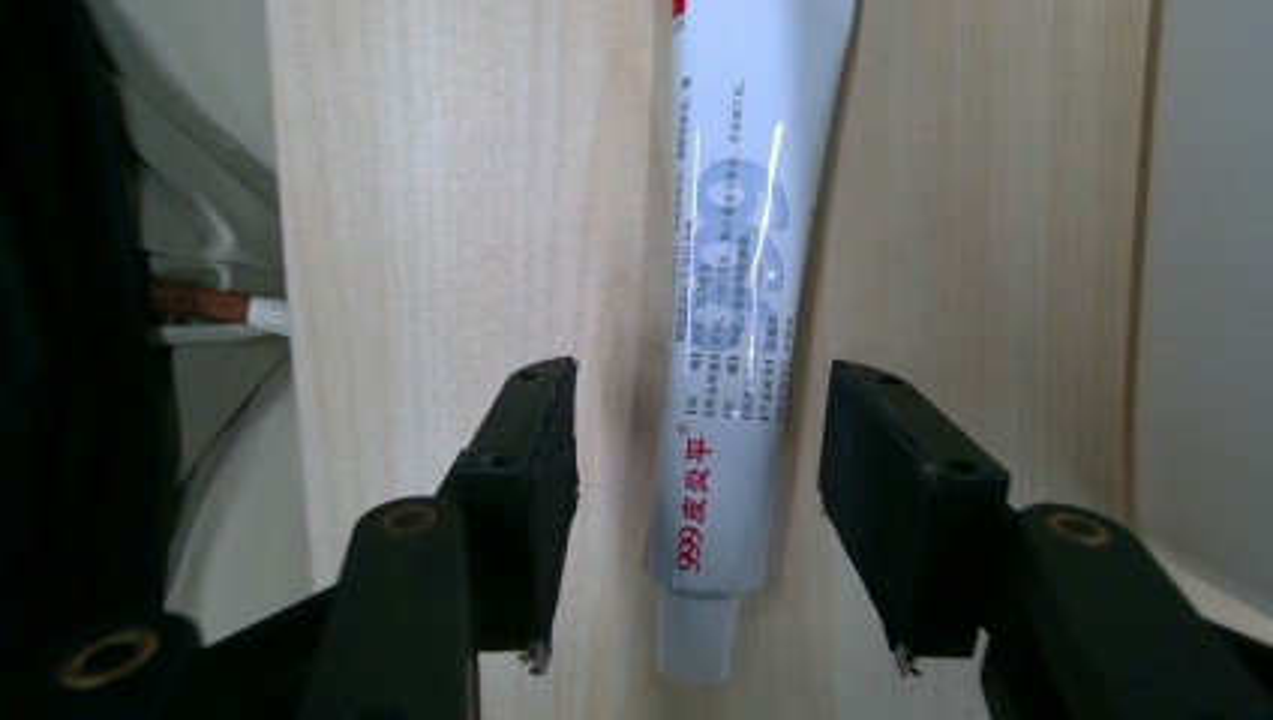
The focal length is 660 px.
Input: Toward the white lid at (695, 619), does the white toothpaste tube at (758, 49) need to move up or down in the image?
Output: Down.
Input: Would a finger opening of 0.032 m be wide enough for the white lid at (695, 619)?
Output: Yes.
